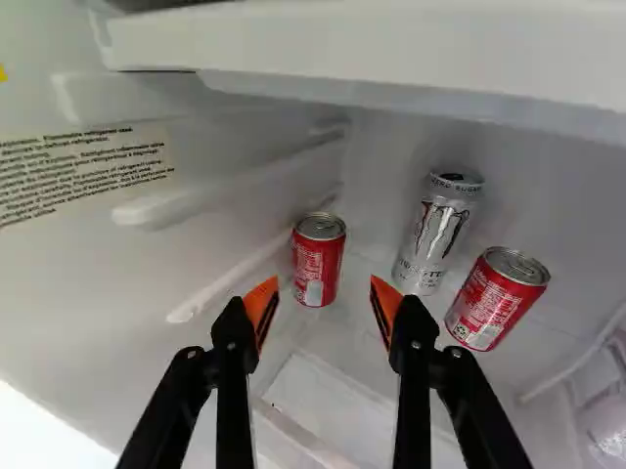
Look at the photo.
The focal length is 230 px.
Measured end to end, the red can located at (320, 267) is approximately 11.1 cm.
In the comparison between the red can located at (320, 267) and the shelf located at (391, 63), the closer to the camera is the shelf.
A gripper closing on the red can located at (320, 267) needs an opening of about 5.2 cm.
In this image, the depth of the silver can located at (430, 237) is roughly 25.6 cm.
